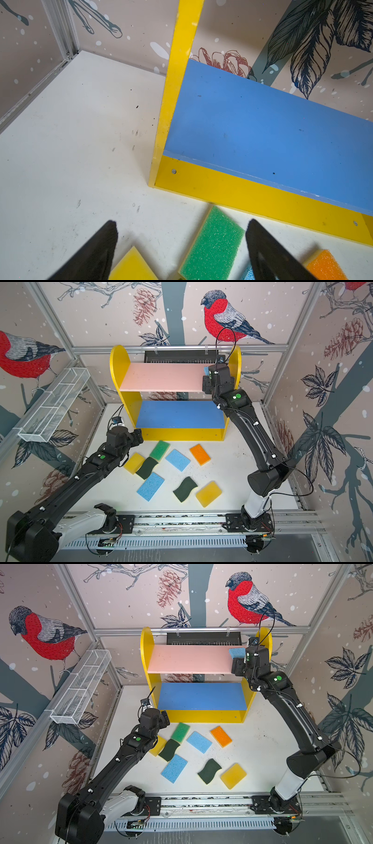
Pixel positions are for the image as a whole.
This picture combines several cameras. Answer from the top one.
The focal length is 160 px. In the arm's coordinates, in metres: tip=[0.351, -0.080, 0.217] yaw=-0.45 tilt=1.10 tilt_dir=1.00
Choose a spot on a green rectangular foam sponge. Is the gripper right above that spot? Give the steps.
Green rectangular foam sponge: pixel (212, 244)
Where the gripper would land: (149, 246)
Offset right in the picture ≈ 0.100 m
Offset up in the picture ≈ 0.002 m
Picture right, in the arm's axes = (cos(yaw), sin(yaw)) = (cos(-0.45), sin(-0.45)) = (0.900, -0.435)
Picture up, in the arm's axes = (-sin(yaw), cos(yaw)) = (0.435, 0.900)
Move = offset right * picture right + offset up * picture up = 0.100 * (0.900, -0.435) + 0.002 * (0.435, 0.900) = (0.091, -0.042) m
Goal = tip + move = (0.351, -0.080) + (0.091, -0.042) = (0.442, -0.122) m
Distance to move = sqrt(0.091^2 + (-0.042)^2) = 0.100 m
Lined up (within 0.02 m)? 0.100 >= 0.02, so no
